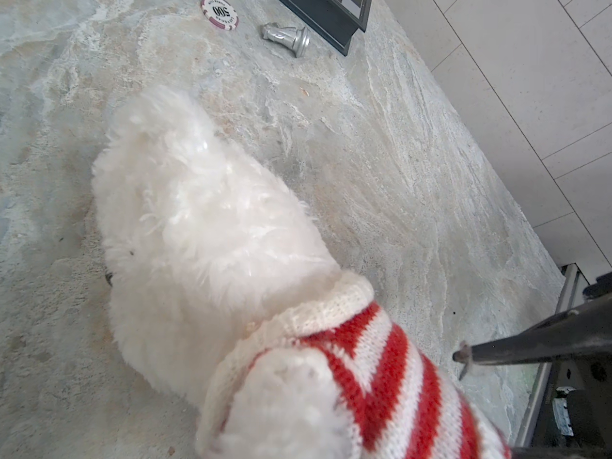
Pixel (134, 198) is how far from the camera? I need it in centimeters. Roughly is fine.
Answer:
Pixel (134, 198) sits about 11 centimeters away.
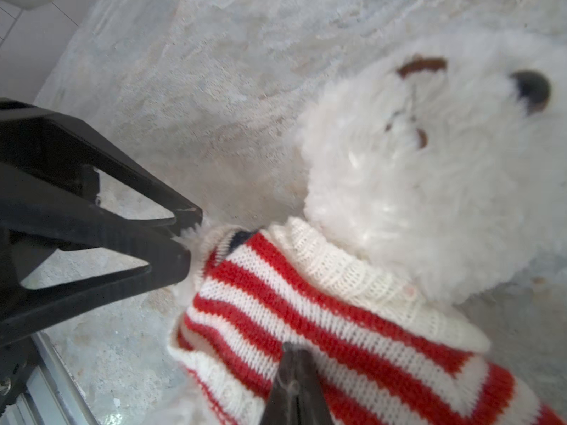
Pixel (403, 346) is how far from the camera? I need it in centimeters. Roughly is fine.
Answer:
Pixel (403, 346) sits about 7 centimeters away.
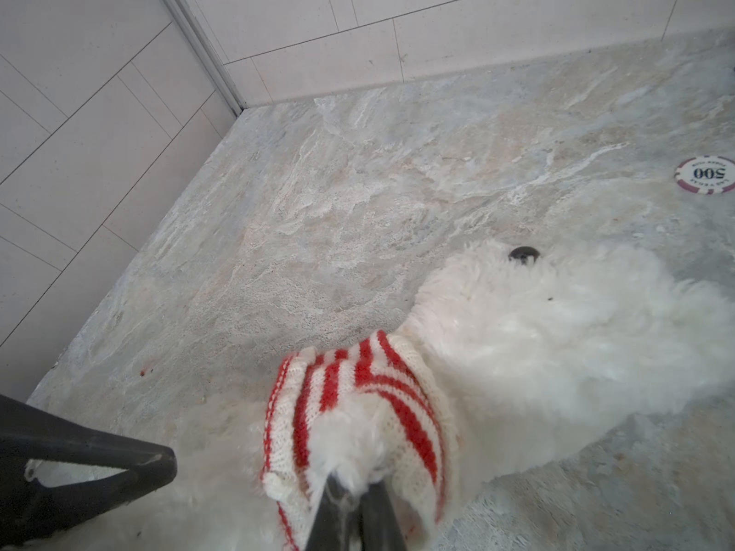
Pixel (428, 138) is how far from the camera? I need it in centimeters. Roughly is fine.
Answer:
Pixel (428, 138) sits about 43 centimeters away.
